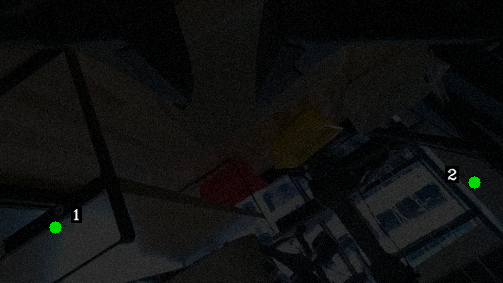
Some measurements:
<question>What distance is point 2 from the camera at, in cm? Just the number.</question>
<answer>223</answer>
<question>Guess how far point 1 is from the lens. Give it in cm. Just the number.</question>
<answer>16</answer>
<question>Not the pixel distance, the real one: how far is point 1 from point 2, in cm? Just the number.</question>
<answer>300</answer>
